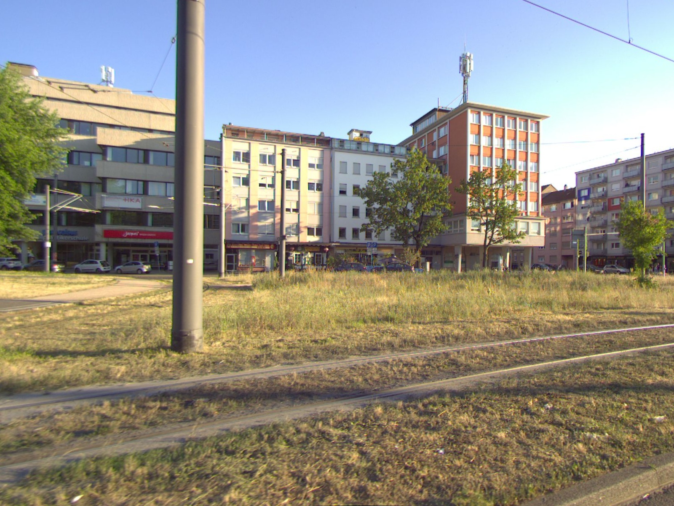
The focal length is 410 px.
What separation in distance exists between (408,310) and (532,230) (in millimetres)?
55359

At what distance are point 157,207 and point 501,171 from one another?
45.0 m

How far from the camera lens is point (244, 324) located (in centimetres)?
920

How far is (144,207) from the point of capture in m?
56.0

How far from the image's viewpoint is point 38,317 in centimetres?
1027

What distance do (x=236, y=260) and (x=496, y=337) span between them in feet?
162

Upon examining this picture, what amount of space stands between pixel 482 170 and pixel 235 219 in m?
34.2

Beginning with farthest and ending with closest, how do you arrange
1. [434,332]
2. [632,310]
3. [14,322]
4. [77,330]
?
[632,310]
[14,322]
[77,330]
[434,332]

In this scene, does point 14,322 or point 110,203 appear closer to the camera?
point 14,322

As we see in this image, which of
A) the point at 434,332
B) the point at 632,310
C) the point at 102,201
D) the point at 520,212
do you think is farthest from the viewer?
the point at 520,212

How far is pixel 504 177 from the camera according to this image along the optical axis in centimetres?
4952

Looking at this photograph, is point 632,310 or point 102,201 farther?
point 102,201

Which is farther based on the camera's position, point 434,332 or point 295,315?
point 295,315

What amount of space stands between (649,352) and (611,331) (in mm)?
1833

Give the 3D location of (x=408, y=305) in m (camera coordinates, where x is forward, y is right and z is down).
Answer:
(12.59, 2.23, 1.54)

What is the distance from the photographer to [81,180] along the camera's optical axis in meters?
58.7

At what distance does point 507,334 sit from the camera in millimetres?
7866

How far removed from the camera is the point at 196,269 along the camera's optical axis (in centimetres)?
654

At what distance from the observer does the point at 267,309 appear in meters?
9.38

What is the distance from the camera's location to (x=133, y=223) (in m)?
55.6

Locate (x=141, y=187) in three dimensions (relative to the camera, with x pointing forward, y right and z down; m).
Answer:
(56.42, -25.47, -8.21)

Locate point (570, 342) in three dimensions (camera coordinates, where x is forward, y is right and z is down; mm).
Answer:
(7119, 4177, 1527)

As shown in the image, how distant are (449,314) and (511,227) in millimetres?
43098
